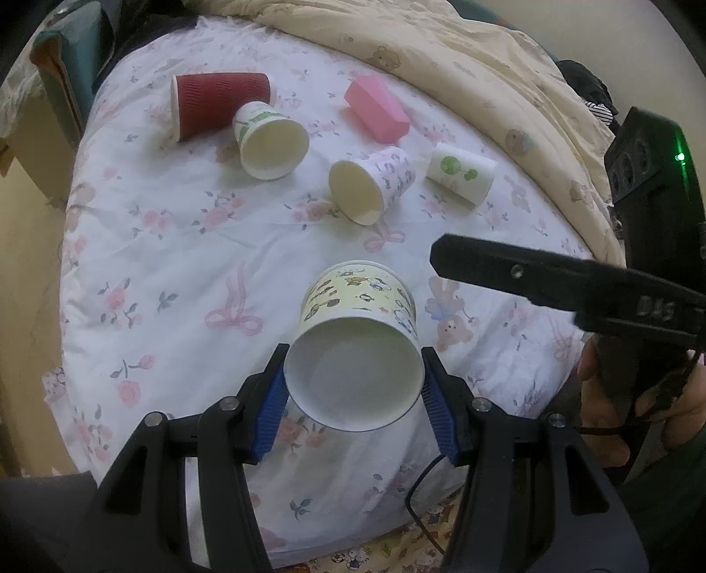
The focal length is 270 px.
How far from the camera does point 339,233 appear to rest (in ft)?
0.87

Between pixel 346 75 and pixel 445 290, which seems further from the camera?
pixel 346 75

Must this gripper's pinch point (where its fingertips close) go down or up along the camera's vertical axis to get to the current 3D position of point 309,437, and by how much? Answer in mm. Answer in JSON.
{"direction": "down", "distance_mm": 86}

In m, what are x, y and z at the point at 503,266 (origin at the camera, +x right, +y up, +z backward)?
(0.055, 0.006, -0.089)

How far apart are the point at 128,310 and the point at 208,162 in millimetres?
178

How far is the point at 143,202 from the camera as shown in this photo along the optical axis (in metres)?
0.21

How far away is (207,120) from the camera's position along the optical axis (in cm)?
23.0

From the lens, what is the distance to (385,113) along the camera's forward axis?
11.83 inches

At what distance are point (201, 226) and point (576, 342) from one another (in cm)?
47.1

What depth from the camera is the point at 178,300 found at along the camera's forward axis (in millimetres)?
193

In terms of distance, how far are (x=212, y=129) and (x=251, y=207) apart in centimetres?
13.2

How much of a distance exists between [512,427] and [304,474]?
171 millimetres

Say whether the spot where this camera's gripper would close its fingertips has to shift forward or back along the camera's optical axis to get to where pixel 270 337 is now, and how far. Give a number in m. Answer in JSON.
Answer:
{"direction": "forward", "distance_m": 0.077}

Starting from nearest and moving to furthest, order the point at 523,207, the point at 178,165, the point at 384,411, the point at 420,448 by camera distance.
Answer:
the point at 384,411 < the point at 420,448 < the point at 178,165 < the point at 523,207

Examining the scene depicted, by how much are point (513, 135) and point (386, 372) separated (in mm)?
470

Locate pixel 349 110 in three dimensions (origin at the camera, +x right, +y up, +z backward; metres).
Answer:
(-0.007, 0.256, -0.345)

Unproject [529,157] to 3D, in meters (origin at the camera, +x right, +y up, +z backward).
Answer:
(0.306, 0.220, -0.366)

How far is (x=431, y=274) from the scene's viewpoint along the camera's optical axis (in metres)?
0.28

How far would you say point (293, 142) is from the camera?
237 mm

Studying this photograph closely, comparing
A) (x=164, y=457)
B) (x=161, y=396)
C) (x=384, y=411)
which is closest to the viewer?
(x=164, y=457)

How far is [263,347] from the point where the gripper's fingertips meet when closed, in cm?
10.3

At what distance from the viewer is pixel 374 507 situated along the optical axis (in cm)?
16.2

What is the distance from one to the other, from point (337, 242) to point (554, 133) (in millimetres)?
545

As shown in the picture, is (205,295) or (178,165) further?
(178,165)

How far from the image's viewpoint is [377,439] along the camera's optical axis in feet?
0.64

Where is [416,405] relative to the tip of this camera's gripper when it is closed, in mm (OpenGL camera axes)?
(53, -71, -81)

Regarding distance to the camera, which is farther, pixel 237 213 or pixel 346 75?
pixel 346 75
